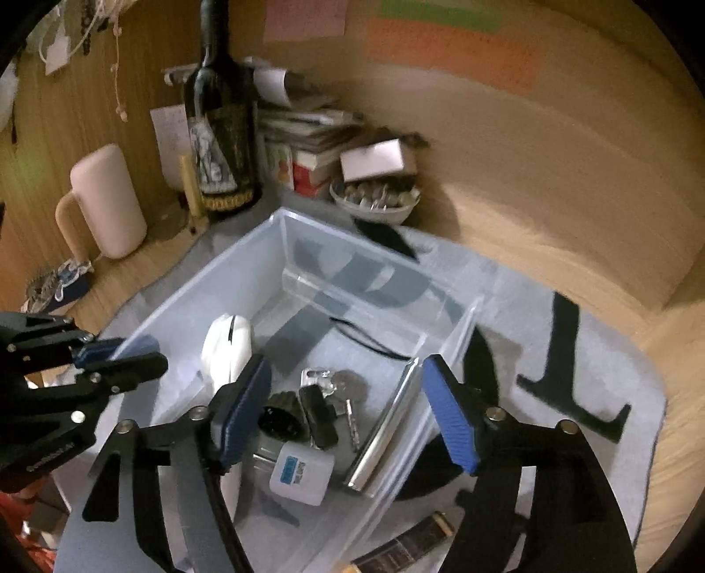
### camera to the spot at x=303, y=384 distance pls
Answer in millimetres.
I'd estimate 185 millimetres.

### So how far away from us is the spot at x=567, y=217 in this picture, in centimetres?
24.0 centimetres, roughly.

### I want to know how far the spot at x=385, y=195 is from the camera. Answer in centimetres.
Close to 28.3 centimetres.

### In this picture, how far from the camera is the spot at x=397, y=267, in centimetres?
The spot at x=397, y=267 sits about 17.5 centimetres away.

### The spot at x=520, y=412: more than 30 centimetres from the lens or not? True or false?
false

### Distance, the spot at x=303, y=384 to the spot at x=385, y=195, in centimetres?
Just about 21.2 centimetres.

